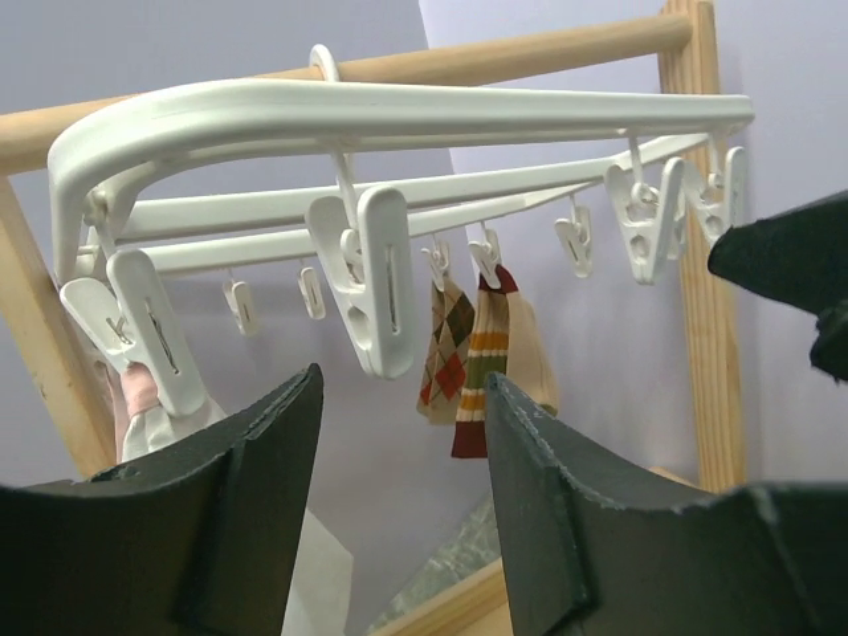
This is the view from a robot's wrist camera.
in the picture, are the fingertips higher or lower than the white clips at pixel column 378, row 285 In the picture, the fingertips appear lower than the white clips at pixel column 378, row 285.
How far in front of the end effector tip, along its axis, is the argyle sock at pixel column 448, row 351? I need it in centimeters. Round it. I'd say 25 cm.
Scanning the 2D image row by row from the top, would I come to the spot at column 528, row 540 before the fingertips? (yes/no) No.
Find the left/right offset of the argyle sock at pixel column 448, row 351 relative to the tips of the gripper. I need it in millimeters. 31 mm to the right to line up with the argyle sock at pixel column 448, row 351.
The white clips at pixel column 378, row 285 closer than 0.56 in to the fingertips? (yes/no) no
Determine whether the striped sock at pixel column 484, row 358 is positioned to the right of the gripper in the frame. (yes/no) yes
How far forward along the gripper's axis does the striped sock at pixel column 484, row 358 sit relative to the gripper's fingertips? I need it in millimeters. Still 204 mm.
